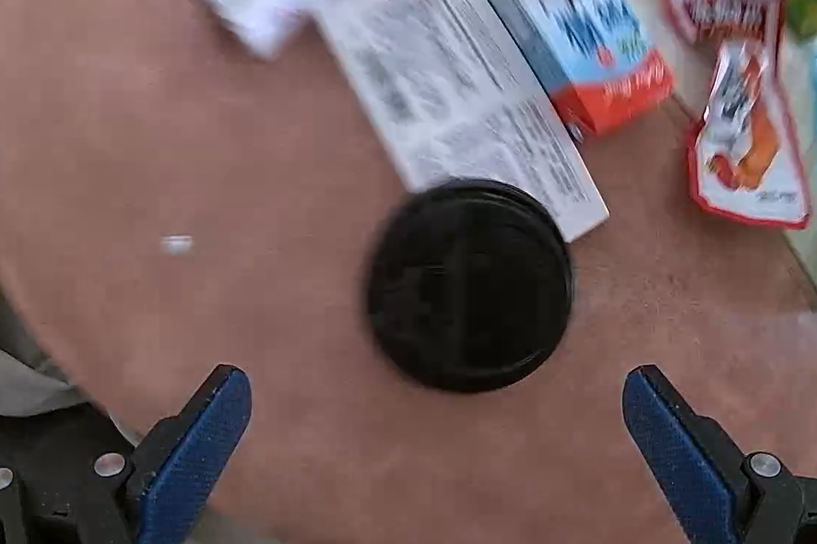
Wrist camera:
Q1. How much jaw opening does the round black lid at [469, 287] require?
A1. Just about 3.6 inches.

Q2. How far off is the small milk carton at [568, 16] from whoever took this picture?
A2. About 7.2 inches.

